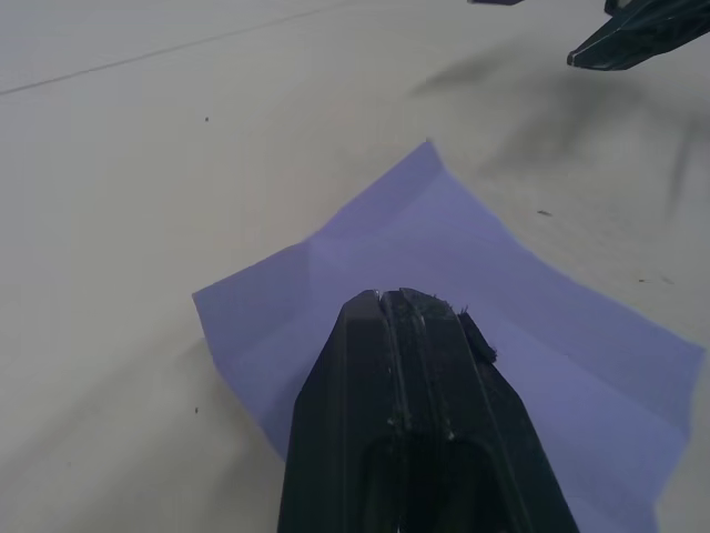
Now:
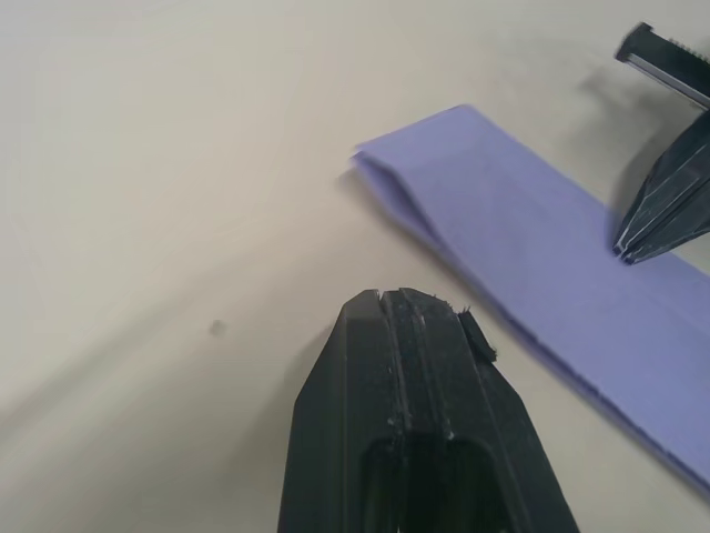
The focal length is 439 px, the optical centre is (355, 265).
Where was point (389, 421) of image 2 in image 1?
on the gripper
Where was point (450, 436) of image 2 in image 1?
on the gripper
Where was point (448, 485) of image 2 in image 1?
on the gripper
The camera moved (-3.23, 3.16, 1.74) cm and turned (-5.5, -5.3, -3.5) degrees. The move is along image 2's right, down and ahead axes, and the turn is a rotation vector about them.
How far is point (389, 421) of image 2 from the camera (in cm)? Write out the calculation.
In image 1: it moves with the camera, so can't triangulate
Depth ≈ 5.7 cm
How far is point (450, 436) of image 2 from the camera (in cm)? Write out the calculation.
In image 1: it moves with the camera, so can't triangulate
Depth ≈ 5.6 cm
